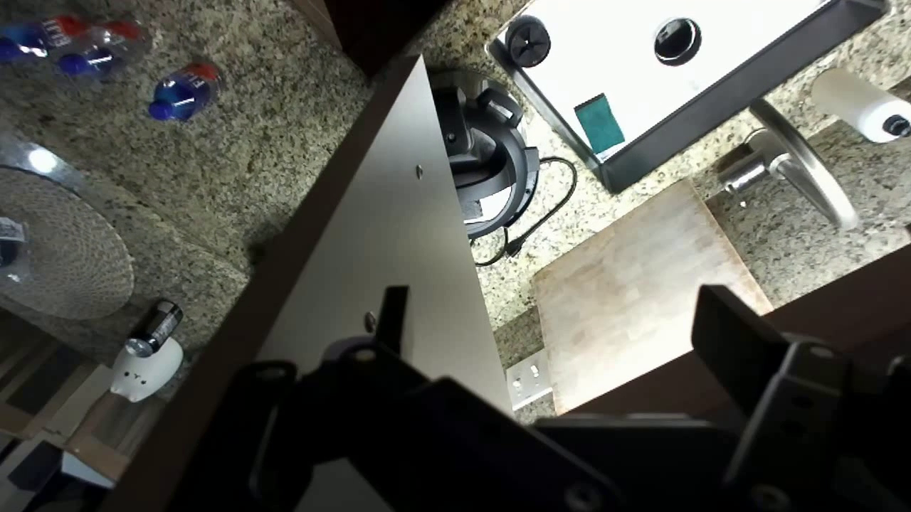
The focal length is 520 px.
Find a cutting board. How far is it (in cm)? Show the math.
Pixel: (615, 290)
Opposite edges: (543, 336), (730, 243)
Size in the image = √((730 − 543)² + (336 − 243)²) = 209 px
Actual size ≈ 37.7 cm
Distance from the camera = focal length × actual size / size in the image = 520 × 37.7 / 209 = 93.8 cm
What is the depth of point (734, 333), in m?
0.14
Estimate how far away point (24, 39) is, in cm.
83.3
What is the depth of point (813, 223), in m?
0.83
